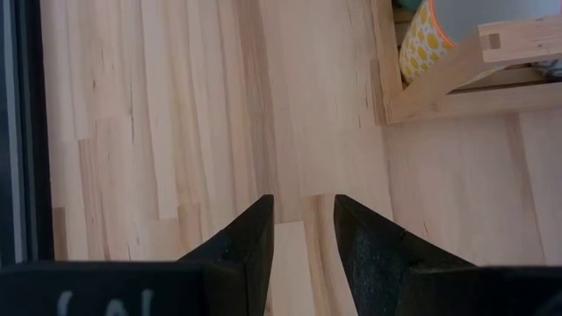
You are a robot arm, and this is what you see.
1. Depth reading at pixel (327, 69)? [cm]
Around 31.4 cm
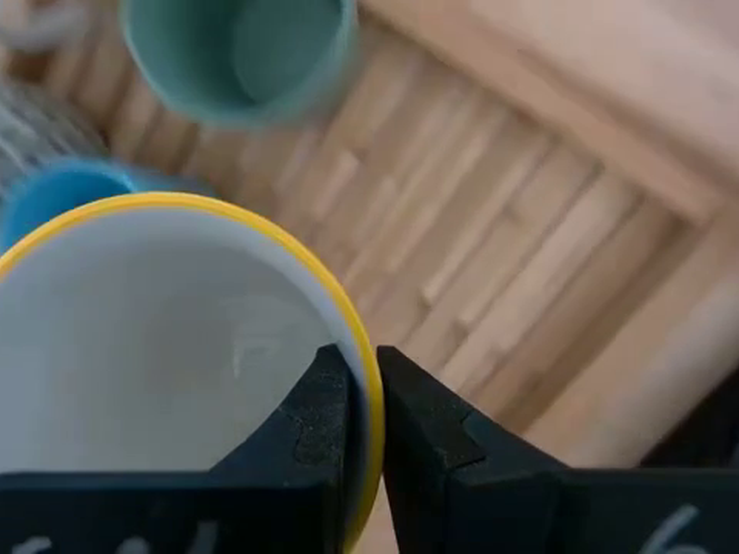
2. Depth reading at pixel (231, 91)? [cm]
Around 25.0 cm
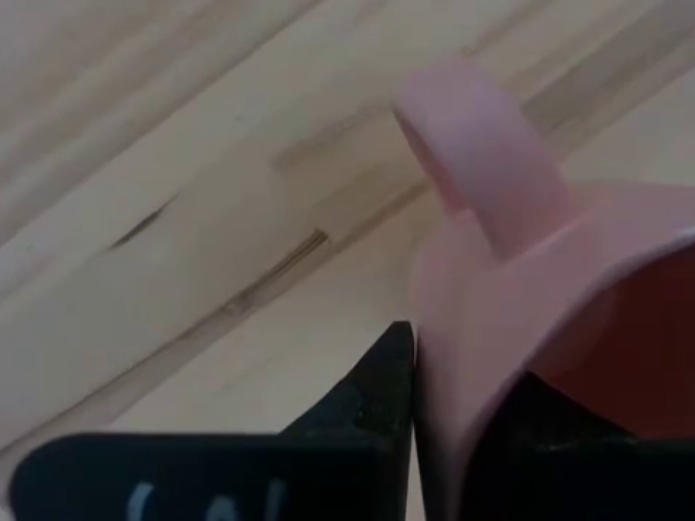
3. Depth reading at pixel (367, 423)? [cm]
Around 6.1 cm
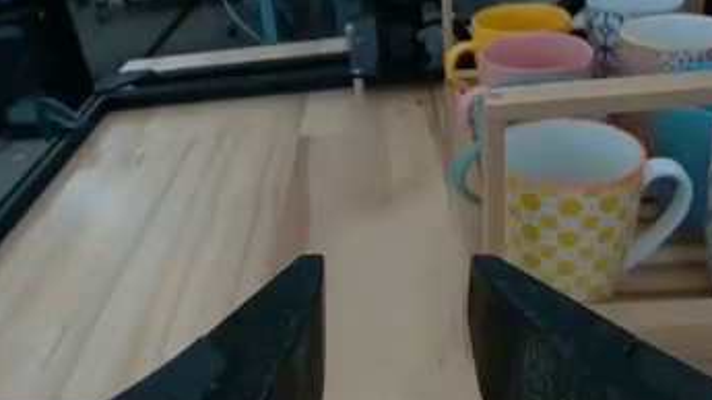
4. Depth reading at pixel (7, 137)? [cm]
Around 339.8 cm
